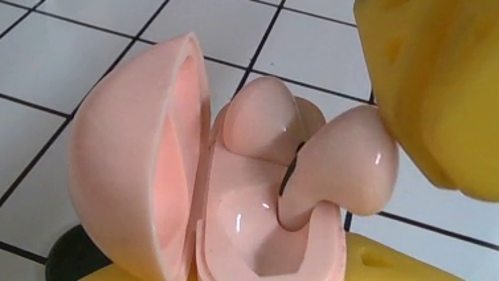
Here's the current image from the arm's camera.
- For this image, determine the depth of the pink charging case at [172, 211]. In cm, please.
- 7.1 centimeters.
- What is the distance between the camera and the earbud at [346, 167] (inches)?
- 2.8 inches.
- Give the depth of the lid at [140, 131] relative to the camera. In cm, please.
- 6.6 centimeters.
